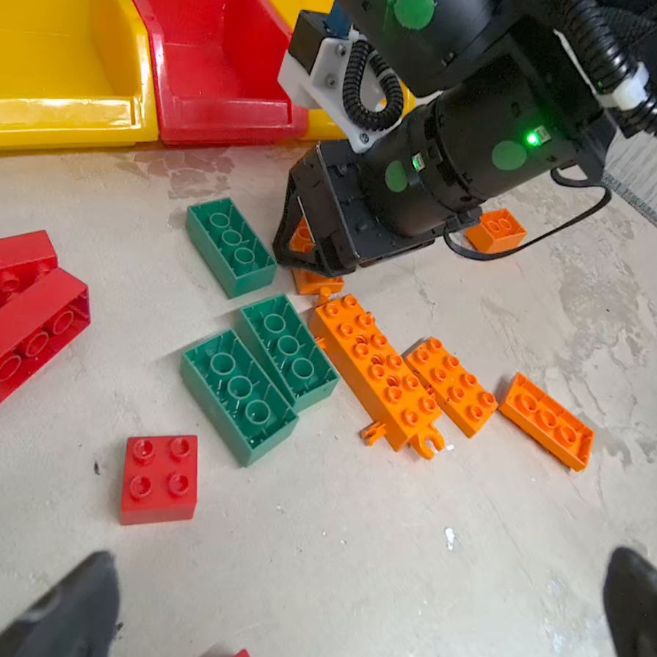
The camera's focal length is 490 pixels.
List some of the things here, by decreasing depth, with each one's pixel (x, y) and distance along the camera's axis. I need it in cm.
- green toy brick: [242, 264]; 31.7 cm
- green toy brick: [271, 328]; 30.4 cm
- green toy brick: [243, 404]; 26.4 cm
- red toy brick: [161, 473]; 22.7 cm

